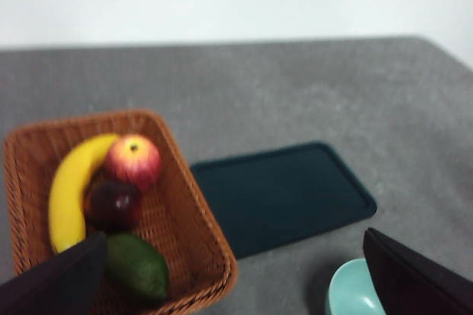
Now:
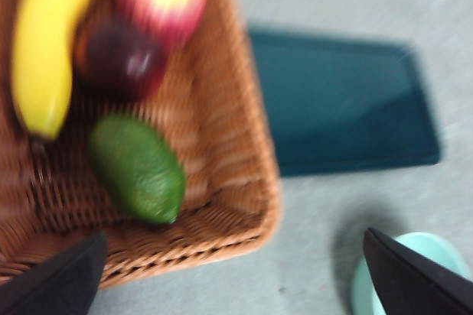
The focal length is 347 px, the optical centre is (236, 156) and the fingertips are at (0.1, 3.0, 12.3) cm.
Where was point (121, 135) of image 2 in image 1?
[117, 242]
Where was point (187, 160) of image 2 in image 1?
[172, 259]
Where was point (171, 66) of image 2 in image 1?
[150, 202]
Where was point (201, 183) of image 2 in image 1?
[185, 273]
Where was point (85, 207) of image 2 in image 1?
[105, 307]
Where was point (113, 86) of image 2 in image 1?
[110, 218]
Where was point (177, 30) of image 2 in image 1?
[145, 175]
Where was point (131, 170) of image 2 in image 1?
[126, 262]
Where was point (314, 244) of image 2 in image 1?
[288, 299]
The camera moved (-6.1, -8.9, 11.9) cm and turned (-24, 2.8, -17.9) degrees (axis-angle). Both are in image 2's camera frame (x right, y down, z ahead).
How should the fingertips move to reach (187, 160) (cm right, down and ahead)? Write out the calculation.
Same point in image 1: (172, 259)
Lens distortion: small
Without the rotation = (172, 259) rotated by (24, -2.8, 17.9) degrees = (150, 86)
Parallax in y = 86 - 160 = -74 px
Pixels from centre = 86 - 156 = -70 px
Depth = (focal length * move down - pixels from centre * move ahead) / parallax = (347 * (-8.9) - (-70) * 11.9) / (-74) = (-3088.3 - (-833)) / (-74) = -2255.3 / (-74) = 30.5 cm
Right of the camera = (x - centre x) * depth / focal length = (187 - 236) * 30.5 / 347 = -4.3 cm
Down from the camera = (y - centre y) * depth / focal length = (160 - 156) * 30.5 / 347 = 0.4 cm
From the fingertips = (right, down, depth) - fingertips = (-4.3, 0.4, 30.5) - (0.1, 3.0, 12.3) = (-4.4, -2.6, 18.2) cm
Between the fingers? no
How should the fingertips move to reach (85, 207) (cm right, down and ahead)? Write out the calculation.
Same point in image 1: (105, 307)
Lens distortion: small
Without the rotation = (105, 307) rotated by (24, -2.8, 17.9) degrees = (78, 110)
Parallax in y = 110 - 207 = -97 px
Pixels from centre = 110 - 156 = -46 px
Depth = (focal length * move down - pixels from centre * move ahead) / parallax = (347 * (-8.9) - (-46) * 11.9) / (-97) = (-3088.3 - (-547.4)) / (-97) = -2540.9 / (-97) = 26.2 cm
Right of the camera = (x - centre x) * depth / focal length = (85 - 236) * 26.2 / 347 = -11.4 cm
Down from the camera = (y - centre y) * depth / focal length = (207 - 156) * 26.2 / 347 = 3.9 cm
From the fingertips = (right, down, depth) - fingertips = (-11.4, 3.9, 26.2) - (0.1, 3.0, 12.3) = (-11.5, 0.9, 13.9) cm
Between the fingers? no
